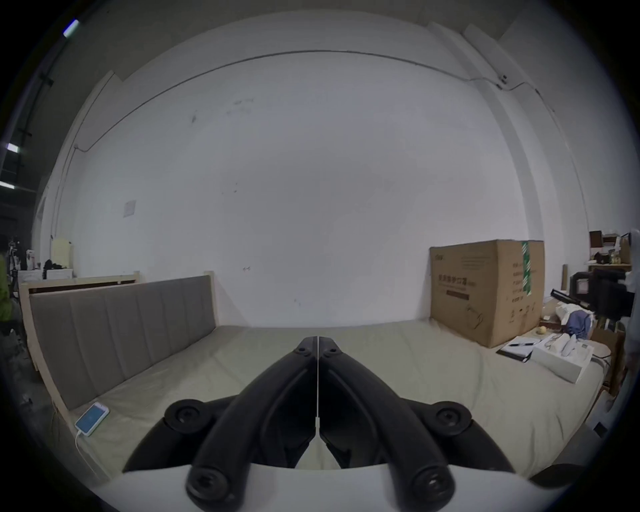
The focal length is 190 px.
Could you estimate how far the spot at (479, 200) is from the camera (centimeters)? 118.7 cm
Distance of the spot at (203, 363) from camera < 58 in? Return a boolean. true
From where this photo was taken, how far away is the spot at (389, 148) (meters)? 1.201 m
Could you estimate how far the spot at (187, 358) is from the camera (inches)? 25.2 in
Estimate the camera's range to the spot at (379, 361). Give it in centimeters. 67.7 cm
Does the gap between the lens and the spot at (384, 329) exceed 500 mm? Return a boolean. true
